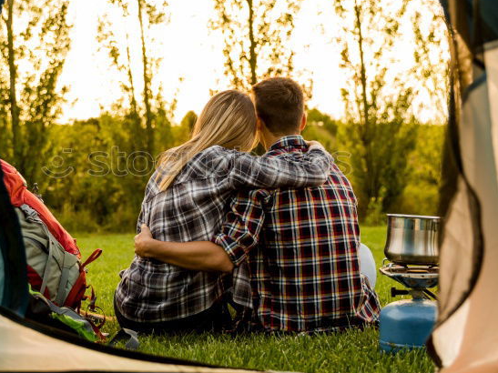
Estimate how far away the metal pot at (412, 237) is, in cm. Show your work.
Endpoints: (385, 241), (440, 240)
Physical size ≈ 16.4 cm
Apparent size = √((440 − 385)² + (241 − 240)²) = 55 px
Focal length ≈ 830 px
Depth = focal length × physical size ÷ apparent size = 830 × 16.4 ÷ 55 = 247.5 cm
